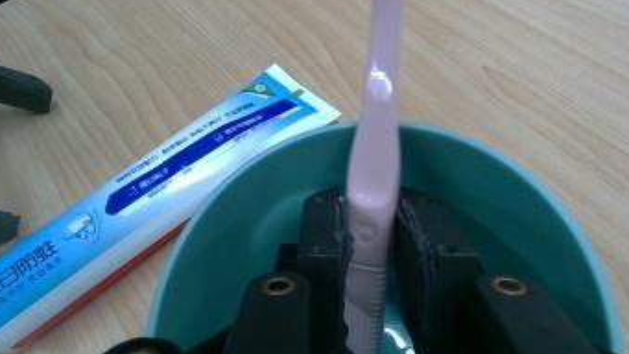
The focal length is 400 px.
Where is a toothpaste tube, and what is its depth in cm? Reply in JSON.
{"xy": [17, 295], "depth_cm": 16.2}
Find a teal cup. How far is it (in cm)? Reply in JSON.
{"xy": [519, 227], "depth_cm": 9.5}
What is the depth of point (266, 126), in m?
0.21
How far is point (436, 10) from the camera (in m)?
0.26
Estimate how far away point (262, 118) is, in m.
0.21
